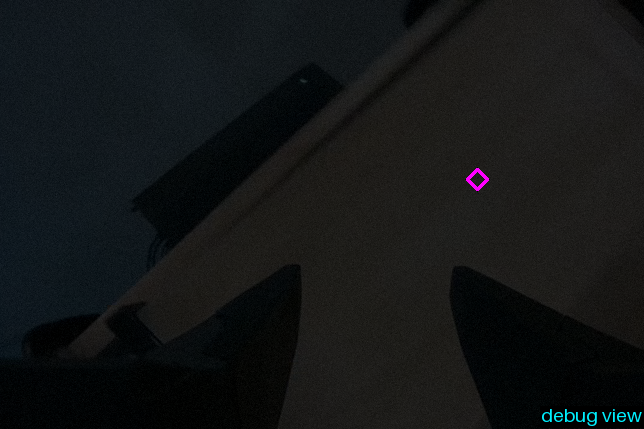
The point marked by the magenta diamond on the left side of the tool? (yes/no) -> no
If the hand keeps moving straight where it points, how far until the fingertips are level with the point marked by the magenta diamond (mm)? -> 161 mm or so.
